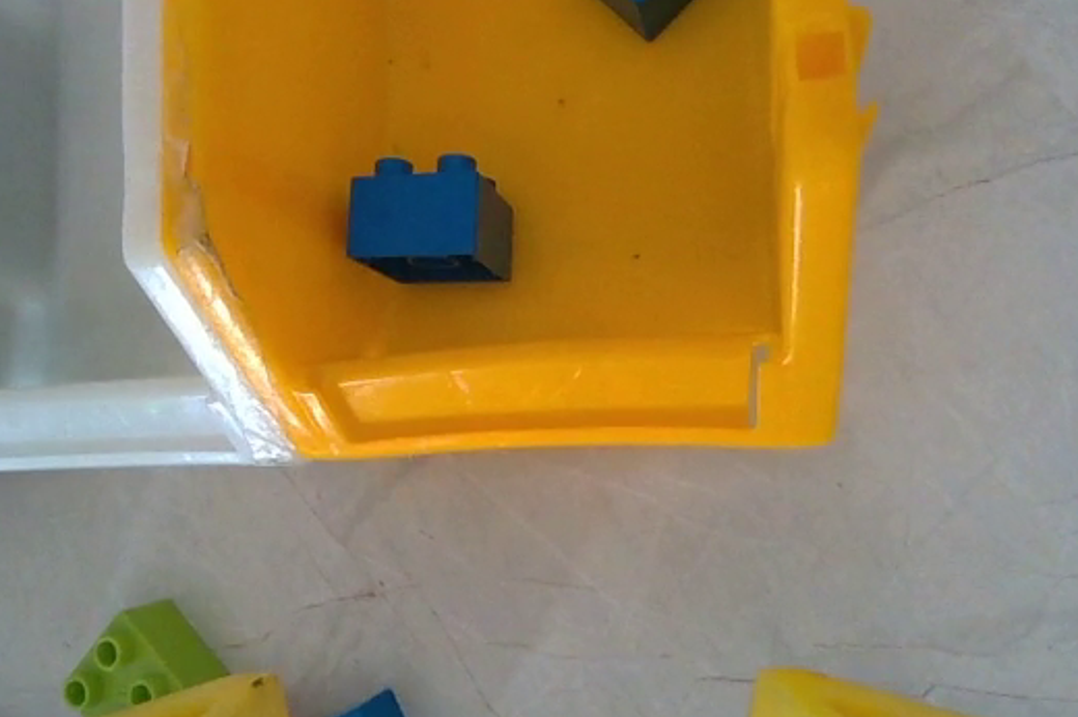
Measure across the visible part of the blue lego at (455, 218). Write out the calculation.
Real size ~ 3.9 cm
Opposite edges: (351, 218), (513, 218)
Size in the image = 513 - 351 = 162 px
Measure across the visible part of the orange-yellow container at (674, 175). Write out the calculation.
Real size ~ 12.0 cm
Opposite edges: (162, 182), (857, 182)
Size in the image = 857 - 162 = 695 px
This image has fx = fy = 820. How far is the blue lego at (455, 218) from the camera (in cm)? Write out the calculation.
Depth = focal length * real size / size in the image = 820 * 3.9 / 162 = 19.7 cm
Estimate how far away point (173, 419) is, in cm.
19.8
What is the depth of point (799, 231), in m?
0.13
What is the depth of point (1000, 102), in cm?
17.9
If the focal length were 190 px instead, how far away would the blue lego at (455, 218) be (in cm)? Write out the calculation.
Depth = focal length * real size / size in the image = 190 * 3.9 / 162 = 4.6 cm
